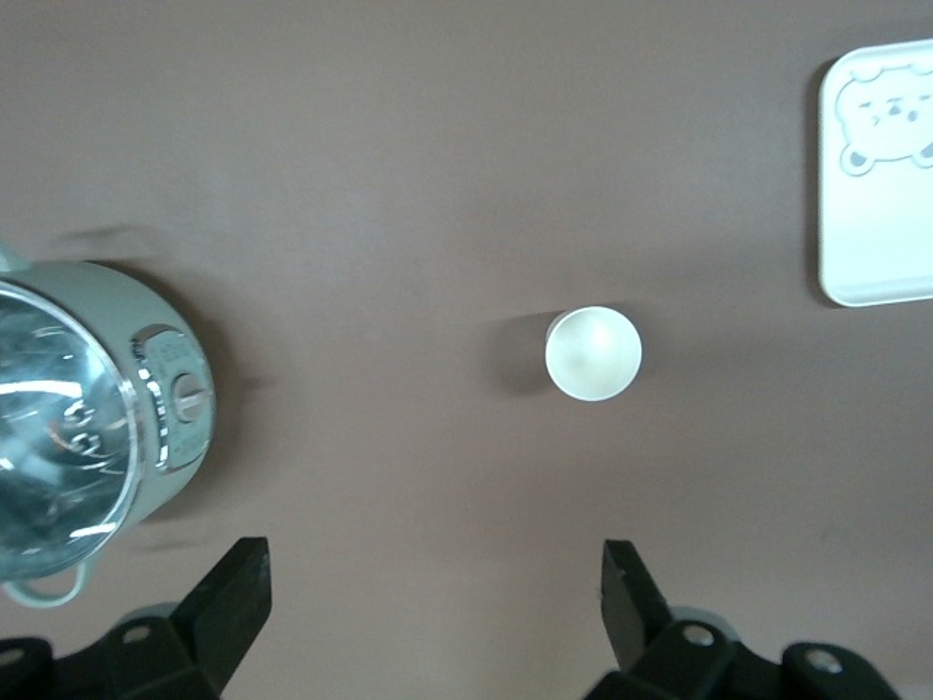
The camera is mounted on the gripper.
Sideways distance, fingertips to the white cup at (594,343)? Use centimeters. Return JSON. Count right as positive.
Answer:
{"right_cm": 12.6}
Report the distance the white cup at (594,343) lies ahead of the fingertips along the gripper's heading. Use centimeters. Return JSON.
Answer:
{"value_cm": 37.8}
How far above or below the gripper's pointing line does the white cup at (594,343) sit in the in-hand camera? Use centimeters. Return JSON. Count down as positive.
Answer:
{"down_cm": -4.2}
